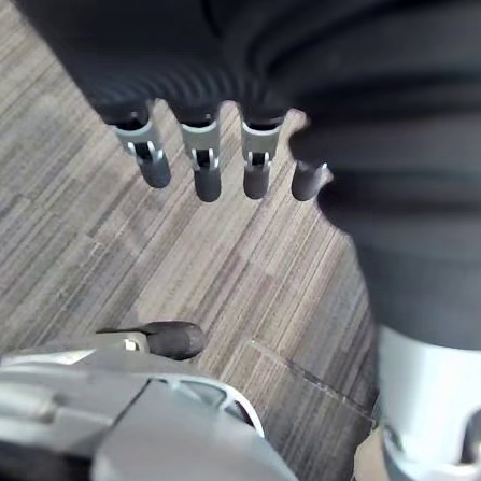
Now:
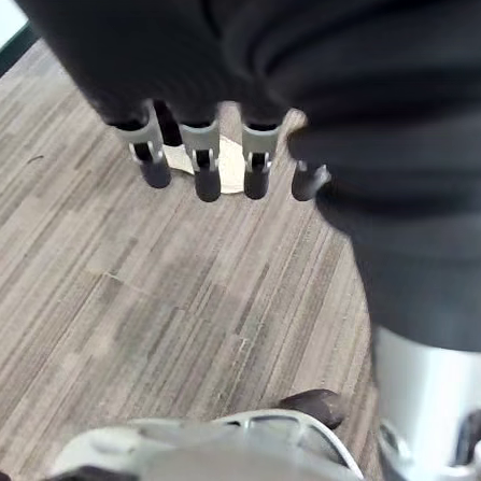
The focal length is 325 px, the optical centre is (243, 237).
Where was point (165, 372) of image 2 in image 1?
out of view
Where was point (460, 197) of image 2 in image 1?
on the gripper
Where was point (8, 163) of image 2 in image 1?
out of view
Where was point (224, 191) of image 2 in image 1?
hidden
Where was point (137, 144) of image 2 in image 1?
on the gripper
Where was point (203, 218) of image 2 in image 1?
[74, 99]
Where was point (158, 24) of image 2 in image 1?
on the gripper
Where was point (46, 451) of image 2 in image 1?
out of view
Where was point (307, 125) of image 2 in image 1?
on the gripper
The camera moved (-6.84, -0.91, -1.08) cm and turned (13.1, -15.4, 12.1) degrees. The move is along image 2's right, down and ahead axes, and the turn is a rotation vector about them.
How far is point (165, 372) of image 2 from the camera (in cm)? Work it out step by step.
Match in image 1: out of view, so can't triangulate
Depth ≈ 52.4 cm
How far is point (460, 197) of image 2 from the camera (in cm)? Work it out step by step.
Match in image 1: it moves with the camera, so can't triangulate
Depth ≈ 5.1 cm
